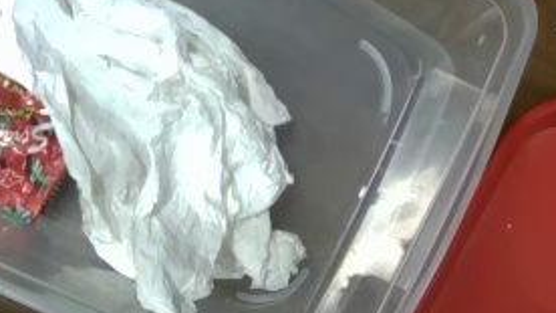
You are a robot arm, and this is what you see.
How far into the scene is the spot at (262, 116), counting from the camera? No need to be exact. Say it as you would aloud. Three hundred fifteen millimetres.
The spot at (534, 13) vs the spot at (59, 172), which is nearer the lens? The spot at (534, 13).
I want to know how far the spot at (184, 247) is from the camera. No need to be exact. Say it as you would aloud. Two hundred eighty millimetres.
From this vantage point, how far off is the spot at (95, 43)? No need to be exact. Say it as you would aloud. Three hundred fourteen millimetres.
Compare the depth of the spot at (466, 85) and the spot at (480, 285); which is closer to the camera? The spot at (466, 85).
